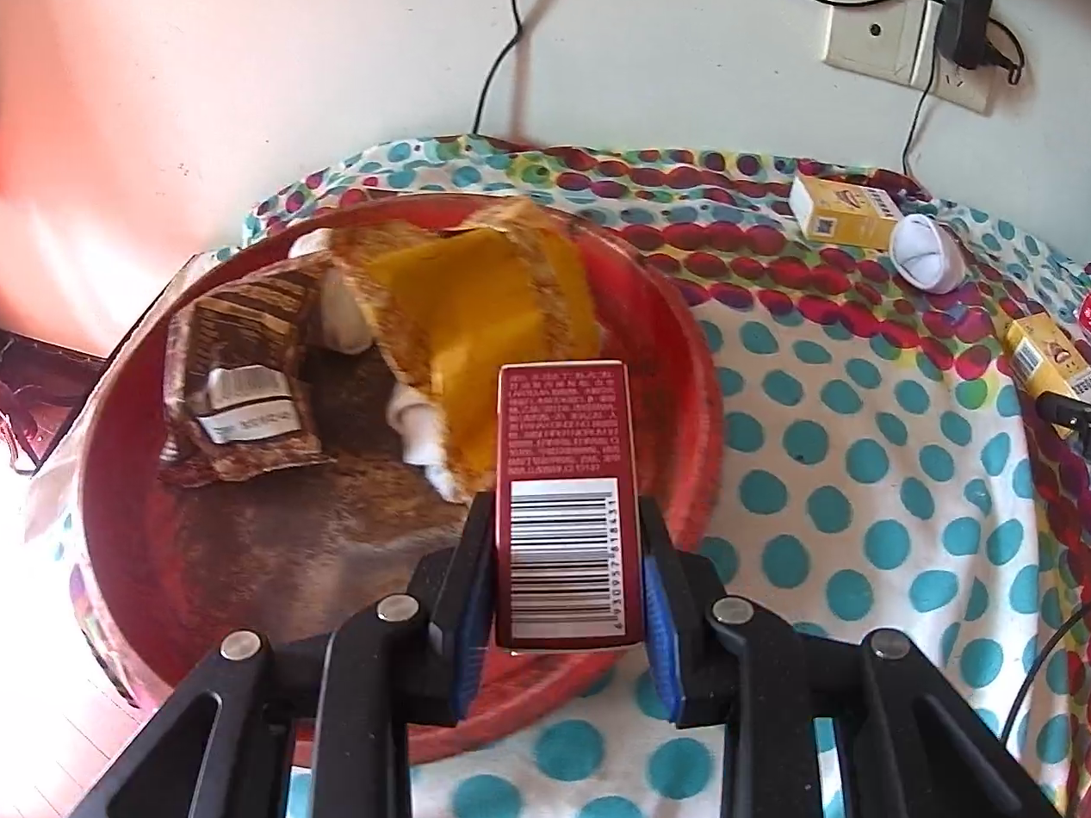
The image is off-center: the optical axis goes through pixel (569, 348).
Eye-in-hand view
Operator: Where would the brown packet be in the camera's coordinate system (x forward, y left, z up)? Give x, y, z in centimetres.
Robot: (19.1, 13.6, -2.2)
